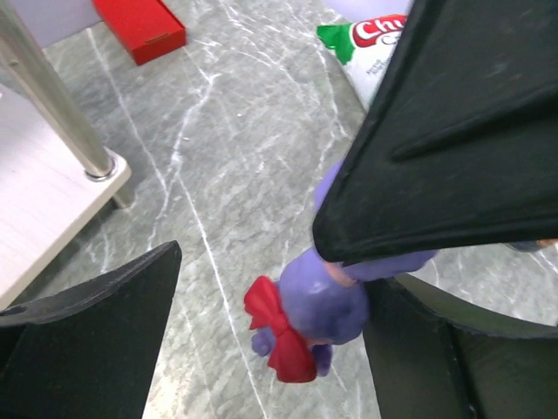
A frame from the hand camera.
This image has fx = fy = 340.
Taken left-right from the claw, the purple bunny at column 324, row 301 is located 22 millimetres to the right.
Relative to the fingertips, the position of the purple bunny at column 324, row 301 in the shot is lower.
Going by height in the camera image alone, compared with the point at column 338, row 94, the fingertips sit lower.
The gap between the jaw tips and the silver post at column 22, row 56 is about 192 millimetres.
